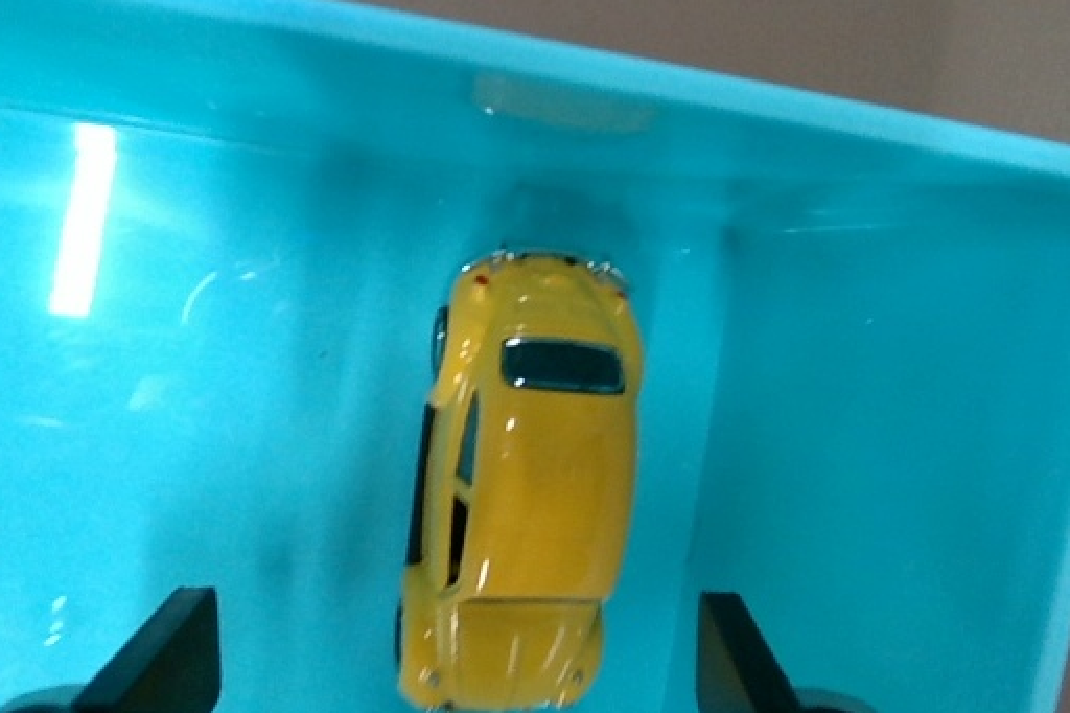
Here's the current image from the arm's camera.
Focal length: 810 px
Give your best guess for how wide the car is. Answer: 4.4 cm
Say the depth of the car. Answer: 15.0 cm
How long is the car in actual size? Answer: 9.2 cm
